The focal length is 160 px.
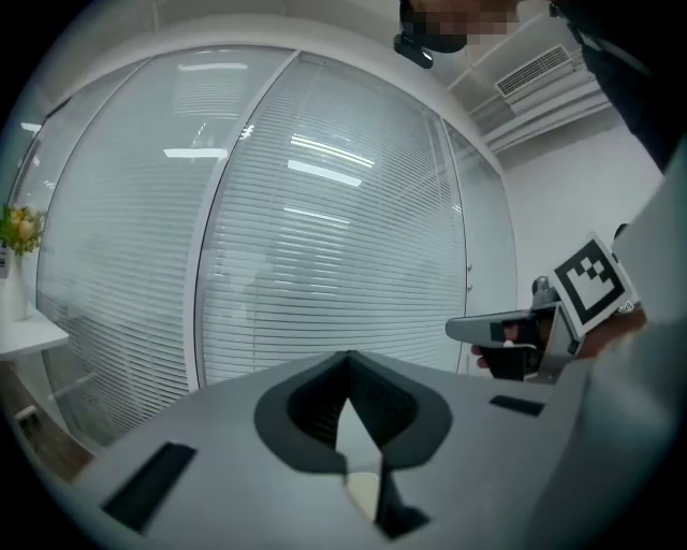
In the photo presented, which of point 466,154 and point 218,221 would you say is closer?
point 218,221

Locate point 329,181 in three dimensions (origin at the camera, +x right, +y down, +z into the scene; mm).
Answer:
(-44, -257, 409)

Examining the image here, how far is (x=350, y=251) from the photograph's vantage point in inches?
17.14

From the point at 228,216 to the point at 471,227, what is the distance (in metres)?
0.996

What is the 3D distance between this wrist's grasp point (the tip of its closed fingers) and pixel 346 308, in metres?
0.327

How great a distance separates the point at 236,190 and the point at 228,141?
155 millimetres

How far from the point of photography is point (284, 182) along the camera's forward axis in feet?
1.194

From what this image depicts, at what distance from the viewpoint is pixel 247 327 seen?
34.1 cm

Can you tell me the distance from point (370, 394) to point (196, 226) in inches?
17.38

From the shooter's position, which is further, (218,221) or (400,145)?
(400,145)

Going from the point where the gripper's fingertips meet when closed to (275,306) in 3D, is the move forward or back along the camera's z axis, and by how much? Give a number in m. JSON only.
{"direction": "forward", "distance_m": 0.255}

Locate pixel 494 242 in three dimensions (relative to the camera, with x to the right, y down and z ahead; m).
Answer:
(0.943, -0.202, 0.801)

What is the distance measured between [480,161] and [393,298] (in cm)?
120.4

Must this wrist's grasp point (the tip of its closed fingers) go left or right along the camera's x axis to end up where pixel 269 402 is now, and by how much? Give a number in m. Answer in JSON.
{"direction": "left", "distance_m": 0.036}

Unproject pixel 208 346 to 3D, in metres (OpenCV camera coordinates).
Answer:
(-0.323, 0.172, 0.298)

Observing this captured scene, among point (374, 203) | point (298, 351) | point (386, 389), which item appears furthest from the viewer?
point (374, 203)

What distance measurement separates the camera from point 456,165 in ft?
2.140

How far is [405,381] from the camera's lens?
0.064 m

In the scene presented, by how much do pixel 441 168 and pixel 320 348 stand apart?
2.918 feet

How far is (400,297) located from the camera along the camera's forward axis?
505 millimetres

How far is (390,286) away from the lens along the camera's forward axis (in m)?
0.488

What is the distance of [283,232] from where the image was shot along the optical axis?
1.207ft

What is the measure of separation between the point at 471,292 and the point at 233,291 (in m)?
0.954

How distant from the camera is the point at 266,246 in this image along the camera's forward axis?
353 mm

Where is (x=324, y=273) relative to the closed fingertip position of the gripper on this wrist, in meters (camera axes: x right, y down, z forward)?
(-0.060, -0.055, 0.299)

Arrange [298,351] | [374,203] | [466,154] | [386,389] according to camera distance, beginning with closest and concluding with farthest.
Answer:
[386,389], [298,351], [374,203], [466,154]

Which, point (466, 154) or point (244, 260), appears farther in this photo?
point (466, 154)
